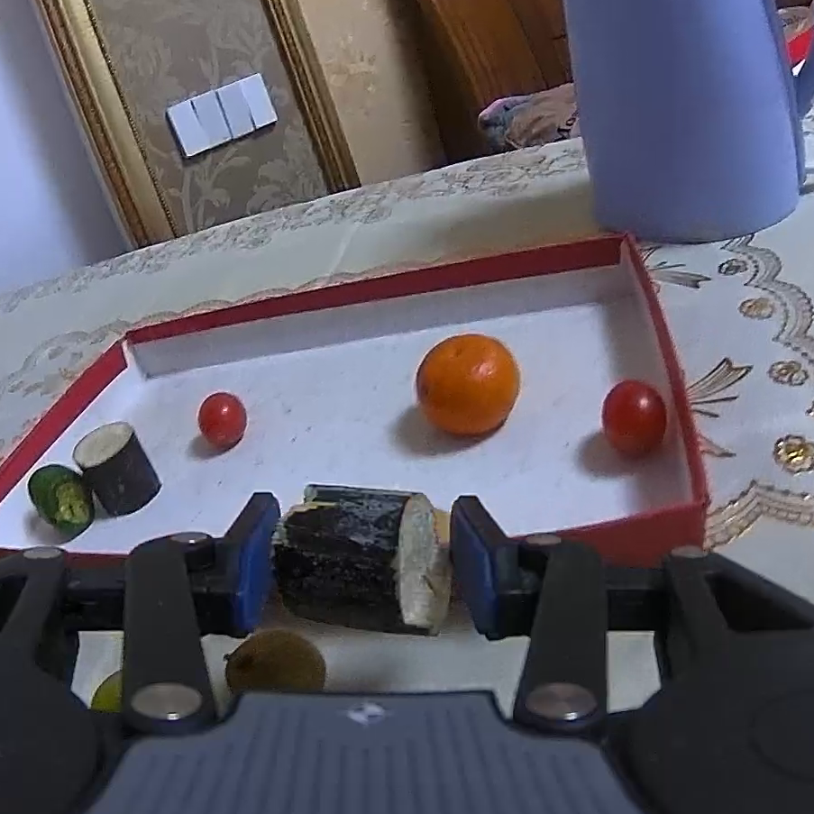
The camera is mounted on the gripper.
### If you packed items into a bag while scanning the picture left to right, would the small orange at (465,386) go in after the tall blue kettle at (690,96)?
No

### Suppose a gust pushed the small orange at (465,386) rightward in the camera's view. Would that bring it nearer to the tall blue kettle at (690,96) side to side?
Yes

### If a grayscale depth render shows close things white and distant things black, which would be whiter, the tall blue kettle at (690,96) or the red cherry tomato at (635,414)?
The red cherry tomato

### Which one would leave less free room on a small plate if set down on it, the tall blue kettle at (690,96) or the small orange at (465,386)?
The tall blue kettle

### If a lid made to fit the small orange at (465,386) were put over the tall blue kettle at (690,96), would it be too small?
Yes

